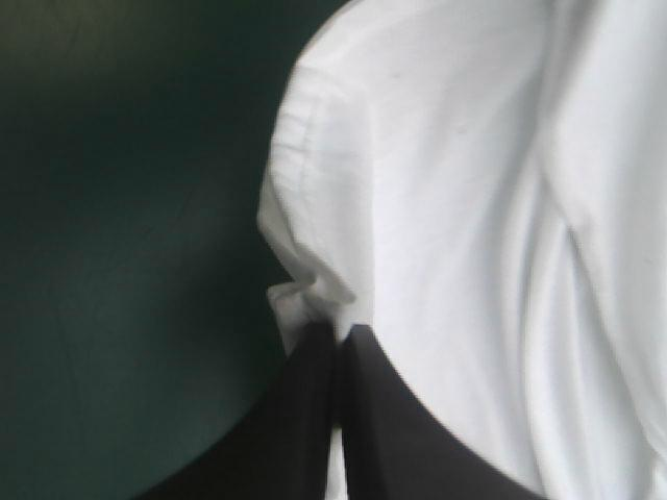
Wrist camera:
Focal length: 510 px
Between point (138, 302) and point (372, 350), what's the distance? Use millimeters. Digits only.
208

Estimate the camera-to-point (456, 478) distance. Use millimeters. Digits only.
64

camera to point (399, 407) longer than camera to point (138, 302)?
no

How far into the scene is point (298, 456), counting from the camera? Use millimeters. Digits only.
69

